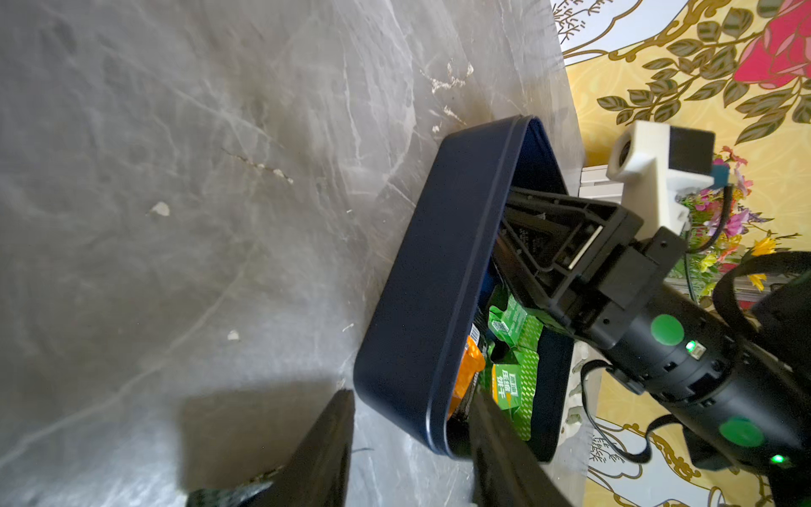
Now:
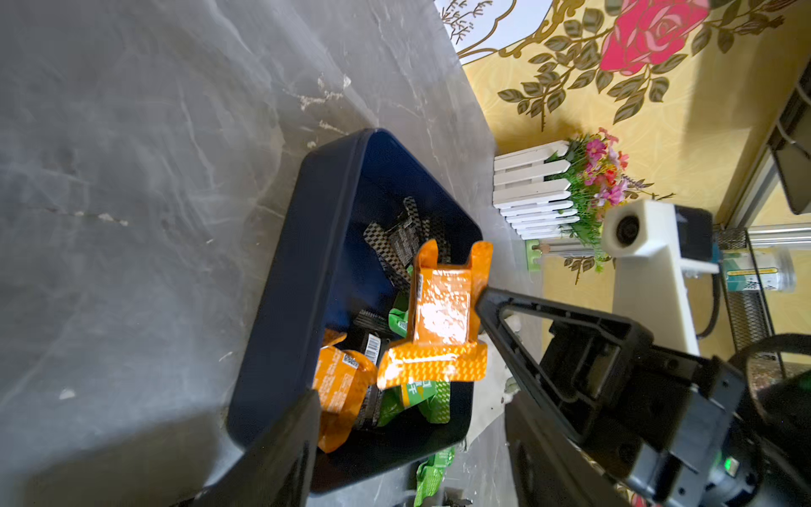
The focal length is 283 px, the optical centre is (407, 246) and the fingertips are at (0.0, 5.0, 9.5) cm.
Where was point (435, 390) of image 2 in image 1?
[520, 402]
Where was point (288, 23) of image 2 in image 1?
[431, 5]
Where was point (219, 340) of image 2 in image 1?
[345, 310]
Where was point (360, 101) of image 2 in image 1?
[478, 91]
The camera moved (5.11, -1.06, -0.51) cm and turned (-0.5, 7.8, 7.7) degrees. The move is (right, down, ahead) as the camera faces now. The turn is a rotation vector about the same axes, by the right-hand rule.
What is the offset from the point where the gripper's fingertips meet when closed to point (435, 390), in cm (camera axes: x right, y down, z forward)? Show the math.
Same point in image 1: (520, 402)
Lens distortion: small
Without the rotation = (520, 402) rotated by (0.5, -7.8, -7.7) degrees = (495, 378)
Disparity in x = 495 - 435 = 60 px
Pixels from centre = 495 - 407 = 88 px
Depth = (focal length * move right - pixels from centre * move ahead) / disparity = (283 * 5.11 - 88 * (-0.51)) / 60 = (1446.13 - (-44.88)) / 60 = 1491.01 / 60 = 24.9 cm
Right of the camera ~ 2.5 cm
Down from the camera ~ 11.8 cm
Offset = (right, down, depth) - fingertips = (2.5, 11.8, 24.9) - (0.0, 5.0, 9.5) = (2.5, 6.8, 15.4) cm
If I closed now, would that point be between the fingertips? no
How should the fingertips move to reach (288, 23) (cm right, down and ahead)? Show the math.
Same point in image 1: (431, 5)
Lens distortion: small
Without the rotation = (431, 5) rotated by (0.5, -7.8, -7.7) degrees = (359, 1)
Disparity in x = 359 - 288 = 71 px
Pixels from centre = 359 - 407 = -48 px
Depth = (focal length * move right - pixels from centre * move ahead) / disparity = (283 * 5.11 - (-48) * (-0.51)) / 71 = (1446.13 - 24.48) / 71 = 1421.65 / 71 = 20.0 cm
Right of the camera ~ -8.5 cm
Down from the camera ~ -14.7 cm
Offset = (right, down, depth) - fingertips = (-8.5, -14.7, 20.0) - (0.0, 5.0, 9.5) = (-8.5, -19.7, 10.5) cm
If I closed now, would that point be between the fingertips? no
